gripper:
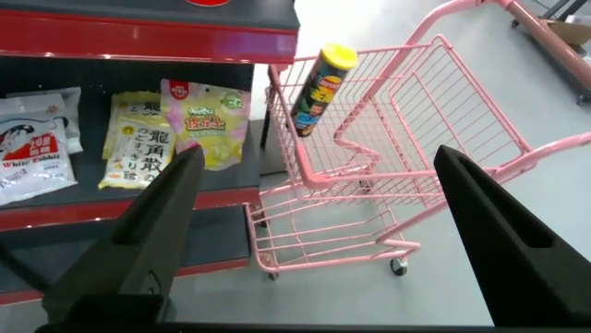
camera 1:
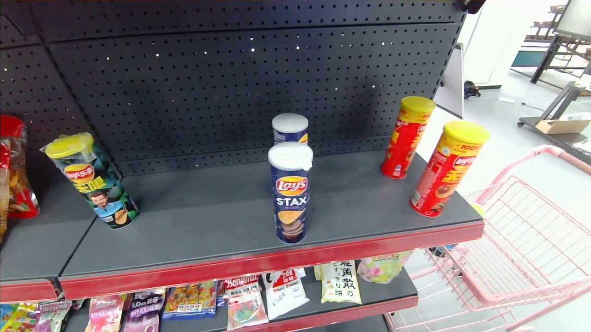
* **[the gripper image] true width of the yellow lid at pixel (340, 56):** 6.2cm
